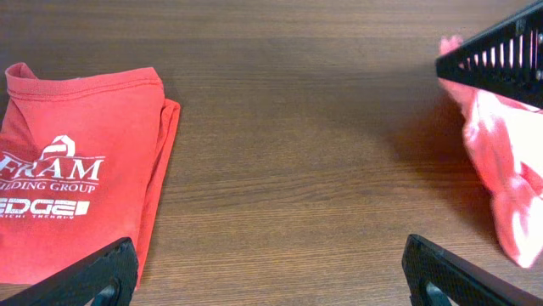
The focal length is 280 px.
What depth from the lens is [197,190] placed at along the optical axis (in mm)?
323

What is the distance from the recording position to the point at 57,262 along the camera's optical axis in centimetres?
24.9

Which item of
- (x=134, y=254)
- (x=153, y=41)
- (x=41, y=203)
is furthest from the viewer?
(x=153, y=41)

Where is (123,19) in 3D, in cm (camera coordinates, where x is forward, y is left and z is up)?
(44.1, 24.1, 21.7)

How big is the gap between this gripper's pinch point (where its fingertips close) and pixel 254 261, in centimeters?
21.5

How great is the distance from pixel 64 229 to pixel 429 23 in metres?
0.619

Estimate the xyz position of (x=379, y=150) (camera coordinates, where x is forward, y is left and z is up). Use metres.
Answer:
(0.367, -0.143, 0.004)

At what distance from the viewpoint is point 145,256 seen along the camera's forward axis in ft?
0.930

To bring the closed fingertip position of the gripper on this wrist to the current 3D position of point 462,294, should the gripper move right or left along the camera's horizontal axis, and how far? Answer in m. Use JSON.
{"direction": "right", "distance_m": 0.048}

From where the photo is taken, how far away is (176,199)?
31.6 centimetres

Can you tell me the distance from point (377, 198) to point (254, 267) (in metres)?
0.168

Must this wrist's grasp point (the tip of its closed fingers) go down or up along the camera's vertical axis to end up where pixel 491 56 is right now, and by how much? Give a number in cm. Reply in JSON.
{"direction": "up", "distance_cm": 10.2}

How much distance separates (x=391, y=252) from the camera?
30.8cm

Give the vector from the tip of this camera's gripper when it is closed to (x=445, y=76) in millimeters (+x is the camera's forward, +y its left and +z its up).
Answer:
(119, -138, 95)

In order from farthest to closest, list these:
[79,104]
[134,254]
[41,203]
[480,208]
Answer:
1. [480,208]
2. [79,104]
3. [41,203]
4. [134,254]

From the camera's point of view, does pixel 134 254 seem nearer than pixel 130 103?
Yes

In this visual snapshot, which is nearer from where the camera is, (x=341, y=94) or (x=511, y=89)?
(x=511, y=89)

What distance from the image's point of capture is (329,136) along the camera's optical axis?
37.1 centimetres

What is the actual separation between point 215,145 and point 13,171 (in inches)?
8.09

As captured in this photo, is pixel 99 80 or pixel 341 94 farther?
pixel 341 94

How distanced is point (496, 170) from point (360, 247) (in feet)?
0.638

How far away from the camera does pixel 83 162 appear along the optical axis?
0.292 metres

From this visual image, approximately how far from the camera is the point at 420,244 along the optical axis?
8.6 cm

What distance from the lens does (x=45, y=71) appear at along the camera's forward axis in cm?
38.4

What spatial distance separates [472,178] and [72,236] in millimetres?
466

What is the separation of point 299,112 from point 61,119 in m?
0.285

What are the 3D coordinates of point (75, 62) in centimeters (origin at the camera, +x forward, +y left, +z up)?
(39.4, 28.5, 13.2)
